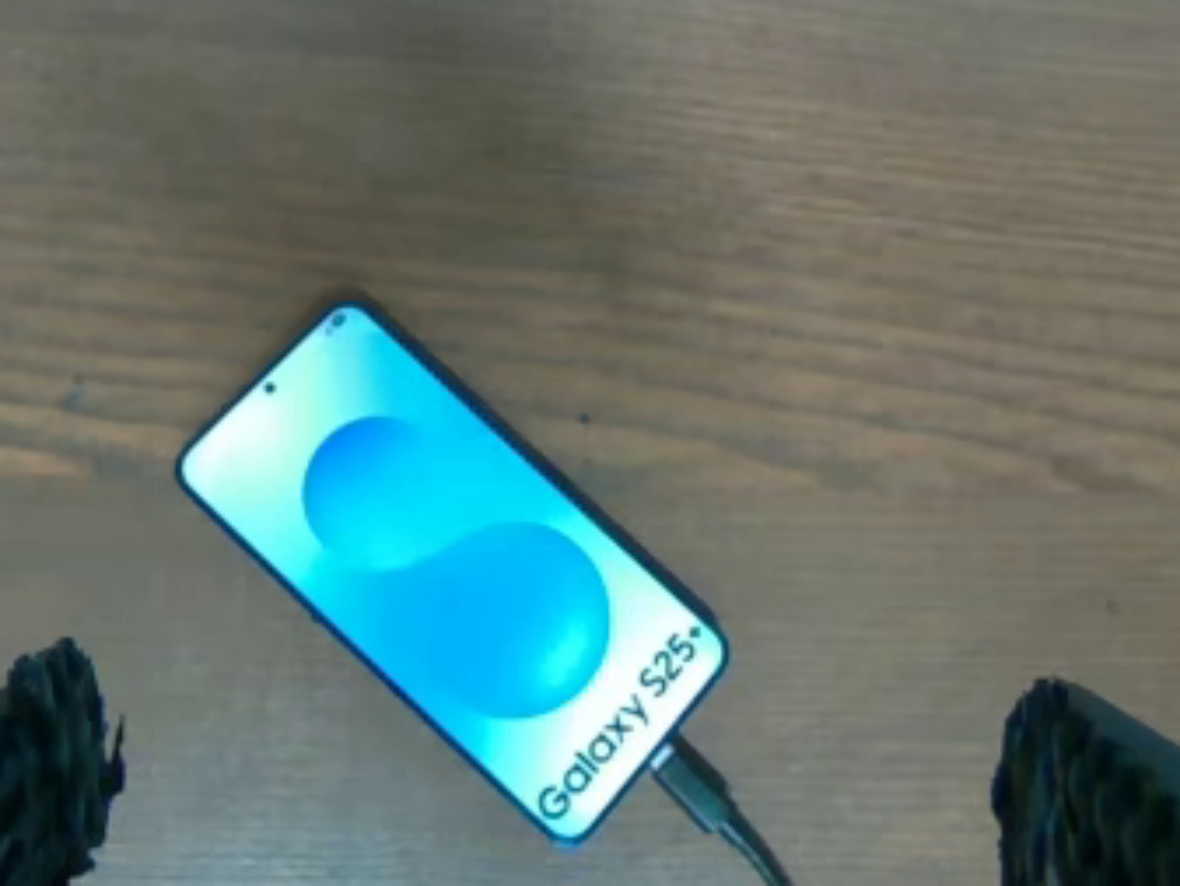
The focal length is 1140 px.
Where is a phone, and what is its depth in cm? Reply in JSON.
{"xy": [512, 611], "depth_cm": 32.4}
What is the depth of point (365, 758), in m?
0.316
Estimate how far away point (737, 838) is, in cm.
32.1
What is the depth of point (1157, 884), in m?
0.077
